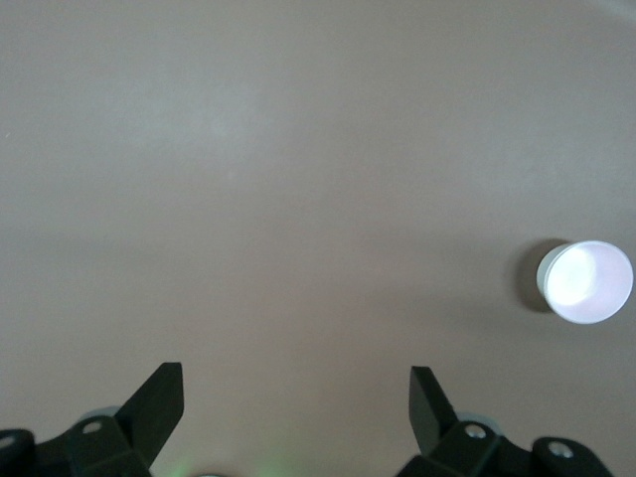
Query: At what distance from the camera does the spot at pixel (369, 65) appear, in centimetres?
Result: Roughly 55.1 cm.
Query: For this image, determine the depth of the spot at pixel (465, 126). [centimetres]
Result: Close to 55.9 cm.
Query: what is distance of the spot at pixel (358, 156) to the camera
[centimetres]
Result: It's roughly 57.1 cm from the lens.
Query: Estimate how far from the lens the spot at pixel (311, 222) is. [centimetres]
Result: About 58.7 cm.
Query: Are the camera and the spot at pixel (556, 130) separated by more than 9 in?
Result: Yep
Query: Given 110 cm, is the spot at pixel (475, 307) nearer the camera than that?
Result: Yep
